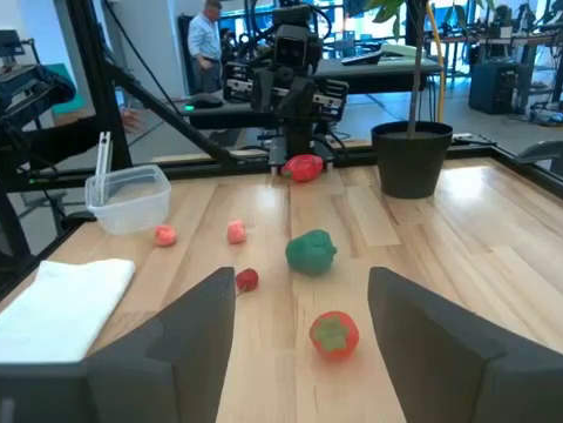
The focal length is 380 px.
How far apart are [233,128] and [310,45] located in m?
0.653

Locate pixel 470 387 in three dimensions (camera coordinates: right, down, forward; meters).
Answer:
(0.031, 0.029, 0.063)

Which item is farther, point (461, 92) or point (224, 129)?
point (461, 92)

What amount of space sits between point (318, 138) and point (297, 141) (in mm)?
56

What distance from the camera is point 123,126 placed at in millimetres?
738

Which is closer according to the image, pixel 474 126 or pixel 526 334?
pixel 526 334

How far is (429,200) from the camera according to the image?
23.07 inches

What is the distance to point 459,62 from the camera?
5.021m

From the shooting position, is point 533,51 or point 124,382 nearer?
point 124,382

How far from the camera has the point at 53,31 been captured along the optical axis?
4432mm

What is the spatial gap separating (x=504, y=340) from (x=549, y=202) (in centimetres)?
58.9

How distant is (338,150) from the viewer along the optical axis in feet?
2.572

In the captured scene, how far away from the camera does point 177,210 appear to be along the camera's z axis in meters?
0.625

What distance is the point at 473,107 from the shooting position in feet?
15.876

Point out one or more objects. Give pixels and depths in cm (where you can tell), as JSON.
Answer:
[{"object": "clear tupperware", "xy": [128, 196]}, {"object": "red strawberry", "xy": [336, 335], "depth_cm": 29.9}]

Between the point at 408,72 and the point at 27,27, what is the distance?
4.824 meters

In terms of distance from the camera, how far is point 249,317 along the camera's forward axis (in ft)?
1.210

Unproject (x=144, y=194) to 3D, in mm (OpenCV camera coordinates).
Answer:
(-254, -32, 698)
